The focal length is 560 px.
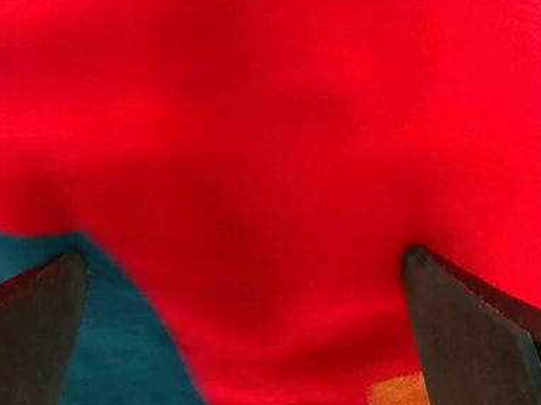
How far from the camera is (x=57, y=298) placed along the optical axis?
0.418 feet

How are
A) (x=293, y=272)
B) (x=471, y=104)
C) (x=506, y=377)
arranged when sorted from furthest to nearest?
(x=293, y=272) → (x=471, y=104) → (x=506, y=377)

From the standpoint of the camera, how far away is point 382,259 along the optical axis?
0.458ft

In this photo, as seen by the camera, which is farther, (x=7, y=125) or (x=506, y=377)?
(x=7, y=125)

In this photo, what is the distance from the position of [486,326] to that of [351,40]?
0.065 meters

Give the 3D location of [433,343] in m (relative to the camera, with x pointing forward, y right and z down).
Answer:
(0.124, 0.036, 0.031)

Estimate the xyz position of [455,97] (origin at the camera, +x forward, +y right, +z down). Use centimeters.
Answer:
(12.1, 4.0, -2.3)

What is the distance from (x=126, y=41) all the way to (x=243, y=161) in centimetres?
3.8

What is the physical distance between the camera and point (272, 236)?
0.456ft

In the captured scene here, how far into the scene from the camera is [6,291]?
0.362ft

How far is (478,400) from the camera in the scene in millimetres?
99

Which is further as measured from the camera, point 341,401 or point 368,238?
point 341,401

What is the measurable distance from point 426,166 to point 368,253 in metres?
0.026

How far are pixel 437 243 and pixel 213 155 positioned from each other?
5.9 cm

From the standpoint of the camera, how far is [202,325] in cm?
15.4

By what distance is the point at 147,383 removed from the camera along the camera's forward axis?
0.562 feet

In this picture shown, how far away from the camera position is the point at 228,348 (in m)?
0.155

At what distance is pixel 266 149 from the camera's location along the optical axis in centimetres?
13.1

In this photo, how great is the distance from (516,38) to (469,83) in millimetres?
13

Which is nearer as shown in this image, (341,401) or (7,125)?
(7,125)

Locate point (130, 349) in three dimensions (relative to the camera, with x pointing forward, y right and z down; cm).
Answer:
(16.5, -4.2, 4.4)

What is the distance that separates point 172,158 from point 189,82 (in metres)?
0.019

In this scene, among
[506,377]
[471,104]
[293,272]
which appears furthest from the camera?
[293,272]
